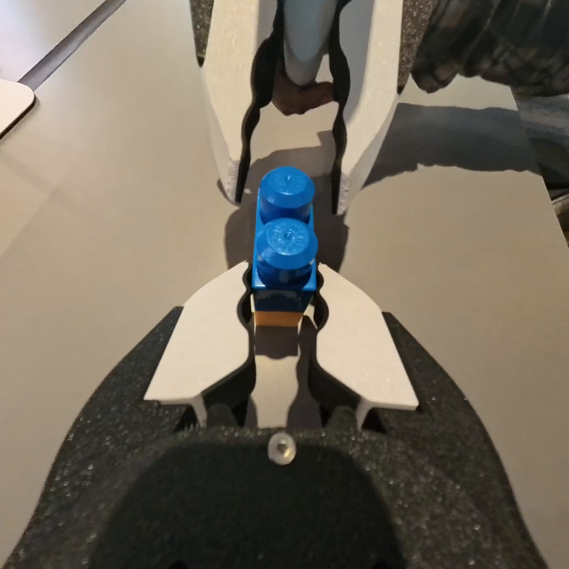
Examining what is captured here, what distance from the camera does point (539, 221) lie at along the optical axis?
246 mm

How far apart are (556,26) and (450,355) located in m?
0.25

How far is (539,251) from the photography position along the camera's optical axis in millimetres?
231

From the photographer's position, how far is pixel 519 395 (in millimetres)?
176

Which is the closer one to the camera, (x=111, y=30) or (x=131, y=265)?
(x=131, y=265)

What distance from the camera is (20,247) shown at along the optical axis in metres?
0.19

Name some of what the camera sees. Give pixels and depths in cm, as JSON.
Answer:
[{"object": "orange block", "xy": [277, 317], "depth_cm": 15.1}, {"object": "blue block", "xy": [284, 243], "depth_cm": 10.0}, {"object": "grey table", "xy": [123, 215], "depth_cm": 20.9}]

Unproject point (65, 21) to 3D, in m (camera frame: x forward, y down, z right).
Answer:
(0.319, -0.352, -0.293)

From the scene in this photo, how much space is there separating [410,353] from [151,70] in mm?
412

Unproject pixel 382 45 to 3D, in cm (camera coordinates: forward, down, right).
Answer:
(10.2, -10.2, 4.2)

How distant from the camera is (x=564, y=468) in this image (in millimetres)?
159

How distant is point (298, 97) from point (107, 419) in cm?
19.7

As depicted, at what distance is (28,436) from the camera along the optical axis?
143 millimetres

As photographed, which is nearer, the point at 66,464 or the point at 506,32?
the point at 66,464

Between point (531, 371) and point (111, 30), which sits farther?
point (111, 30)

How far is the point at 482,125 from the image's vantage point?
0.30m

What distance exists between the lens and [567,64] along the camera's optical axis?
19.2 cm
